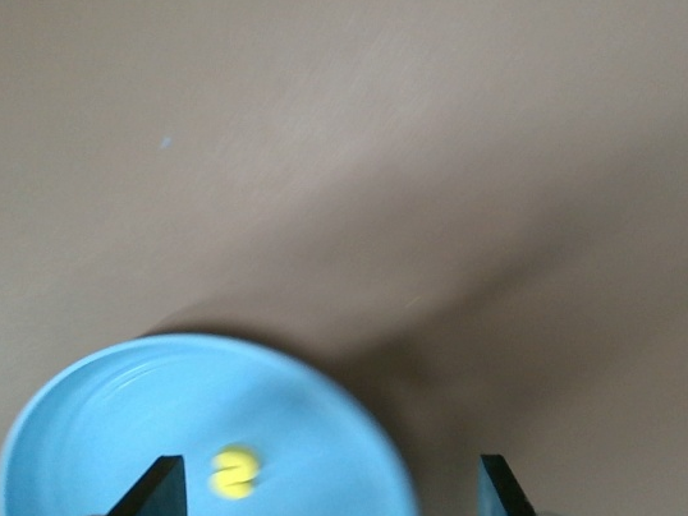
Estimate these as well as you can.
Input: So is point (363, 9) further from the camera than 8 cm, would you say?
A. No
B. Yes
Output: B. Yes
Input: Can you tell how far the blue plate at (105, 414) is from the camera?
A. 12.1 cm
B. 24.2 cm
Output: B. 24.2 cm
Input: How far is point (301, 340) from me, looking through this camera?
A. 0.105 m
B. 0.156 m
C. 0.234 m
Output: C. 0.234 m
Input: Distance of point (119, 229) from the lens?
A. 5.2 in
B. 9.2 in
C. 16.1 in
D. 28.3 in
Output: B. 9.2 in
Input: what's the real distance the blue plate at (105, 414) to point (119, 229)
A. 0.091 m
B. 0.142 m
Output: A. 0.091 m
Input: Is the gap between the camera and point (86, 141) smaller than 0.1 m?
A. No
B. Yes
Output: A. No
